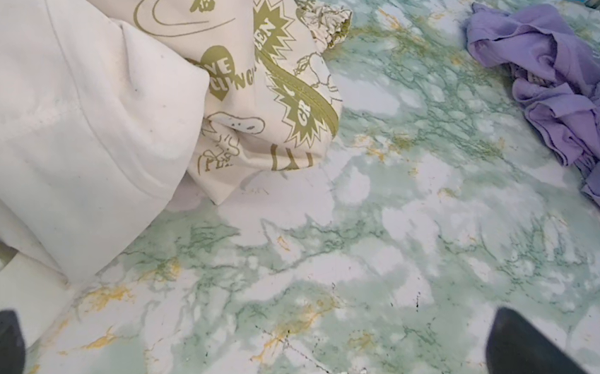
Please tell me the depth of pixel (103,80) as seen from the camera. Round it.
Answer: 0.21 metres.
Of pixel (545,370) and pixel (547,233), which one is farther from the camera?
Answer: Pixel (547,233).
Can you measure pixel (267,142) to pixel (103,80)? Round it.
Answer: 0.11 metres.
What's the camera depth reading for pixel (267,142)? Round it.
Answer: 0.29 metres.
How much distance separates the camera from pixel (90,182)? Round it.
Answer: 0.23 metres.
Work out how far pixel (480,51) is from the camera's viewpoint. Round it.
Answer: 0.57 metres.
